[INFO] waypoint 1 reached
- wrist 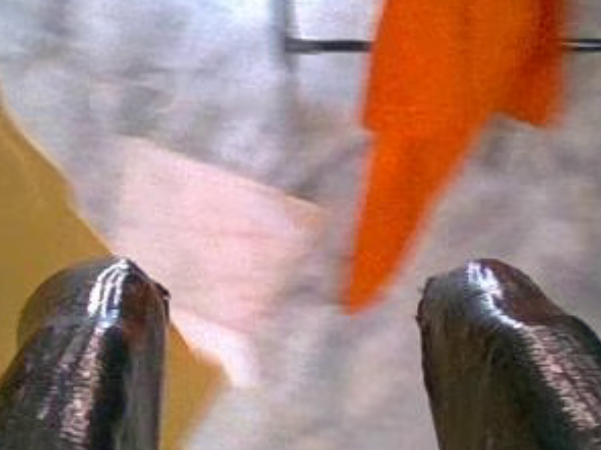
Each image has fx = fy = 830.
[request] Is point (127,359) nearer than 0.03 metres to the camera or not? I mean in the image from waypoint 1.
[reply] No
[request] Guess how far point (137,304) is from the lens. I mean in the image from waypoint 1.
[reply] It's 0.085 metres away.
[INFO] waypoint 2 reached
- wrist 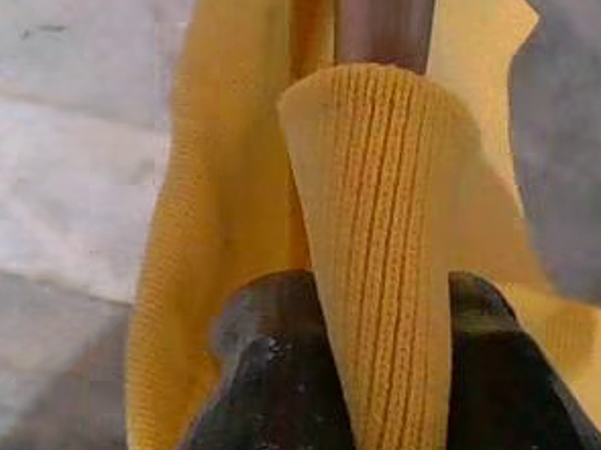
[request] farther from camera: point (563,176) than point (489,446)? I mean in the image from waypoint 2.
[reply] Yes
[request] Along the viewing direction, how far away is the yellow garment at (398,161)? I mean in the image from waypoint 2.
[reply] Roughly 0.073 metres from the viewpoint.
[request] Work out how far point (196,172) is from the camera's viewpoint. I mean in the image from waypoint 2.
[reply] Its depth is about 0.108 metres.
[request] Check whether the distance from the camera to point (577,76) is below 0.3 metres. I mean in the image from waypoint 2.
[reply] No
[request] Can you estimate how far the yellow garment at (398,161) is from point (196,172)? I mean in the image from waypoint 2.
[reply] ~0.042 metres
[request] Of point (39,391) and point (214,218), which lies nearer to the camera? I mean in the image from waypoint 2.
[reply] The nearer one is point (214,218).
